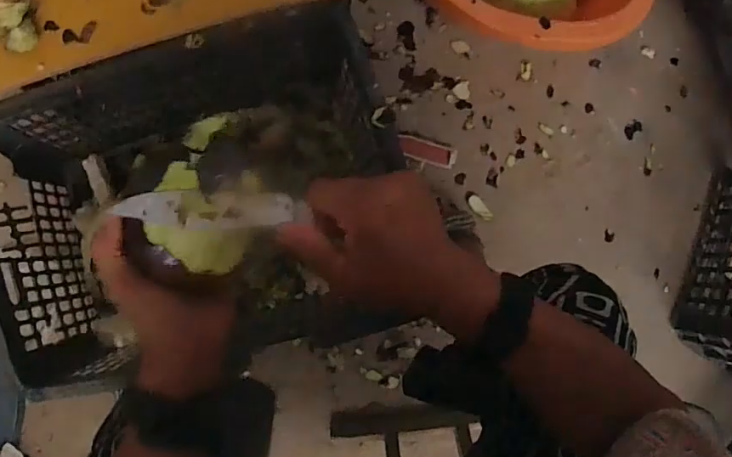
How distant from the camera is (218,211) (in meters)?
0.281

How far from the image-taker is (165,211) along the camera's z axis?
0.871 feet

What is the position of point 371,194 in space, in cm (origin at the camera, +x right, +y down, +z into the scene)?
(0.3, -2.0, 30.6)

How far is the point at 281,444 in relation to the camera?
2.466 ft

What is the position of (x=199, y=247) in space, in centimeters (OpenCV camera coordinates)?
(-9.2, 1.2, 28.0)

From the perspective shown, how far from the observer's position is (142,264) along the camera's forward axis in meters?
0.278

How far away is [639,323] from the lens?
849mm

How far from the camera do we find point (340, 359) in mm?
788

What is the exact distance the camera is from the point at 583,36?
644 millimetres

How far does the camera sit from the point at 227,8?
0.505 meters

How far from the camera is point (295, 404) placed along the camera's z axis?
0.770 meters

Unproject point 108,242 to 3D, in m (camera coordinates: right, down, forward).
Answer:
(-0.146, 0.010, 0.275)
